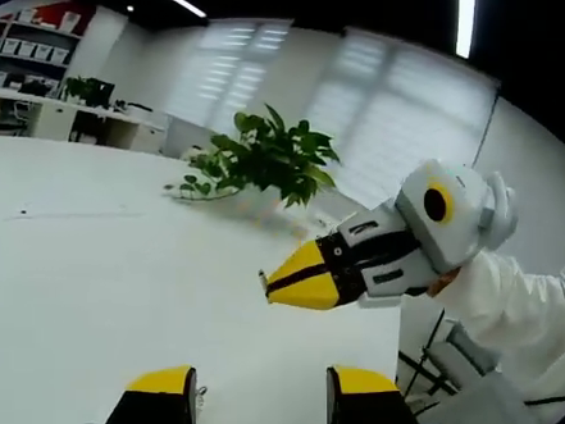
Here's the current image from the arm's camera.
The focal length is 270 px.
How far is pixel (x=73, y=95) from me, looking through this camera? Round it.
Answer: Around 2.1 m
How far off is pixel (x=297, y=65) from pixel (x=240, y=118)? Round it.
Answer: Around 2.3 m
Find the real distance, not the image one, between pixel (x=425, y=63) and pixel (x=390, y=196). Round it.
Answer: Around 1.4 m
